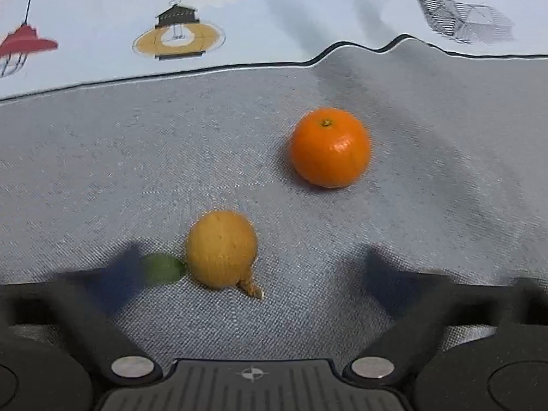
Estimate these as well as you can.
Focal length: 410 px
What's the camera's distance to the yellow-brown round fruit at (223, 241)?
14.9 cm
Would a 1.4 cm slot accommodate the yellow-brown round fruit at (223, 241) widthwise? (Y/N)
N
